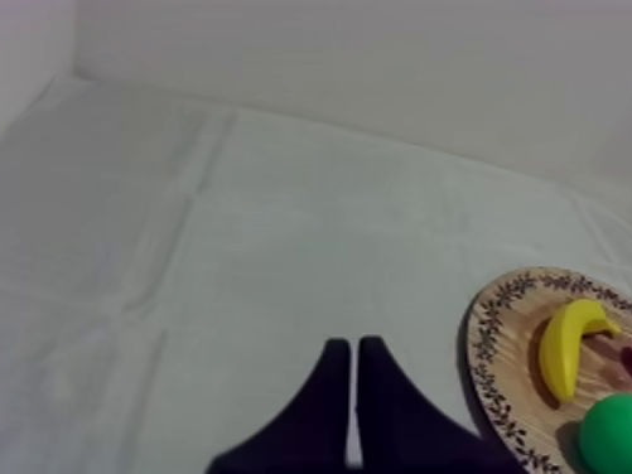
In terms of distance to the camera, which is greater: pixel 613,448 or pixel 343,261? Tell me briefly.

Out of pixel 613,448 and pixel 343,261, the one further from the camera is pixel 343,261.

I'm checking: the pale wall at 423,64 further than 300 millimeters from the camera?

Yes

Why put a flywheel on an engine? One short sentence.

It stores rotational energy to smooth out the engine's speed between power strokes.

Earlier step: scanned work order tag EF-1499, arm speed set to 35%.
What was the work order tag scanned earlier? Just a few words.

Tag EF-1499

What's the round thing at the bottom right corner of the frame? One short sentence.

It's a smooth green rounded object, cut off by the frame edge.

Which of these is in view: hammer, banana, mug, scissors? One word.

Banana

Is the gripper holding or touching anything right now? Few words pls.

Nothing, it looks empty

